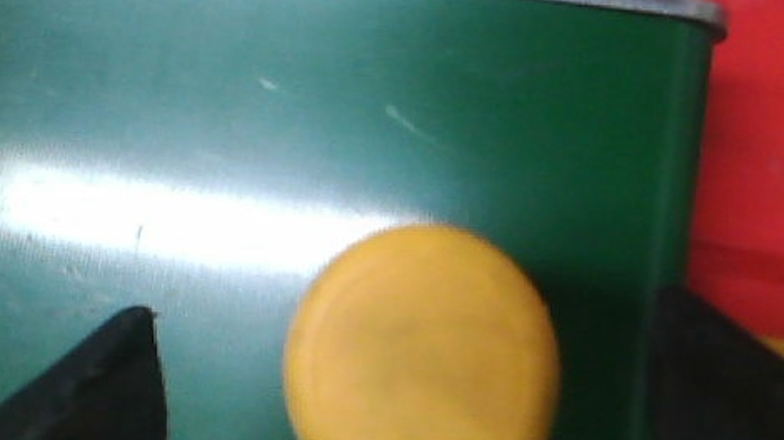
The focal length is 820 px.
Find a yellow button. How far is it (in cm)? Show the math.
Location: (422, 355)
Endpoints: (284, 375), (557, 375)
Span in the image = 557 - 284 = 273 px
Real span ≈ 3.8 cm
Distance = focal length × real span / span in the image = 820 × 3.8 / 273 = 11.4 cm
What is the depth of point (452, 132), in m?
0.191
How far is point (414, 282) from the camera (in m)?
0.115
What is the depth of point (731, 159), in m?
0.250
